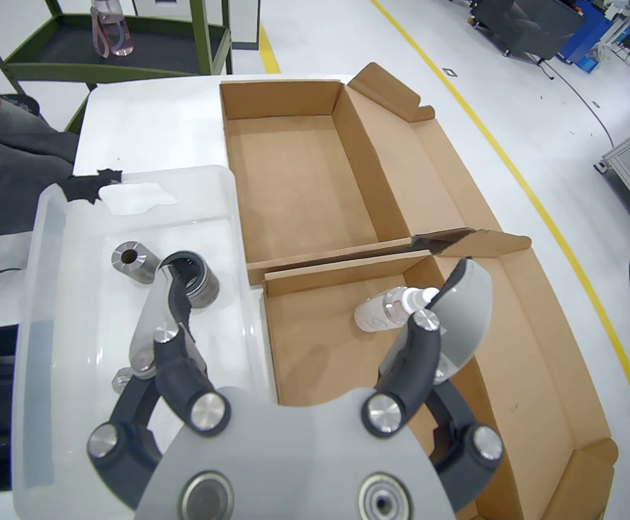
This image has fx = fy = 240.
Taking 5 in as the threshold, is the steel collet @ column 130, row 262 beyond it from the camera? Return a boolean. true
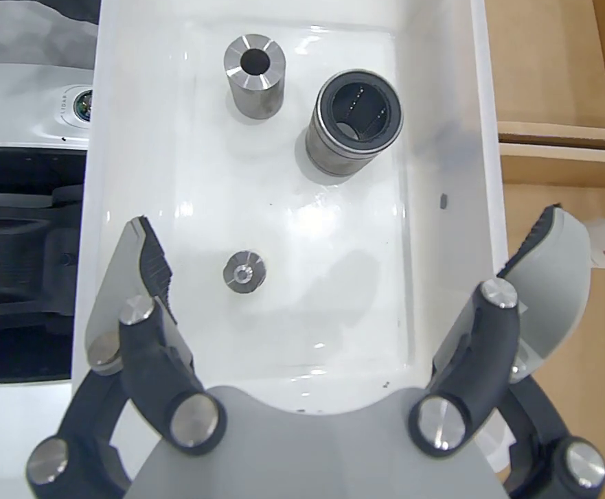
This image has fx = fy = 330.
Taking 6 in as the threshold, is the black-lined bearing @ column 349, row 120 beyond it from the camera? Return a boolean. true
